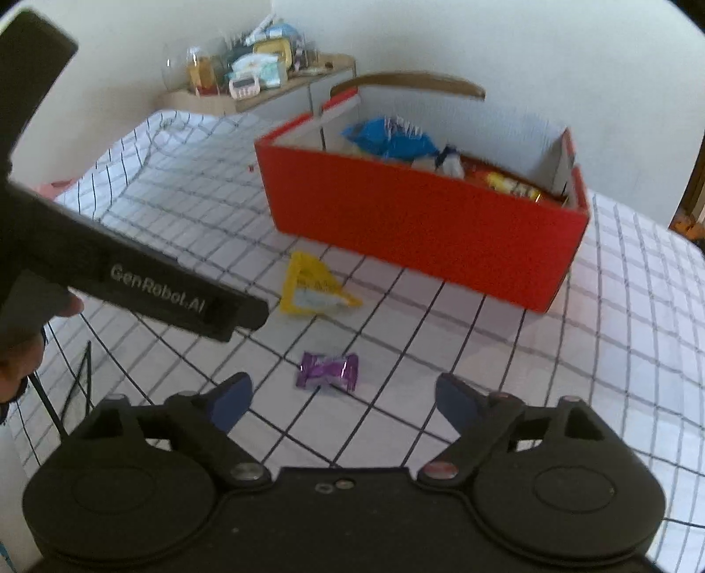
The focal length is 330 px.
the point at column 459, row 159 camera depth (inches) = 9.7
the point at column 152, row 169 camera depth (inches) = 21.2
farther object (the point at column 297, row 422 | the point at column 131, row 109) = point at column 131, row 109
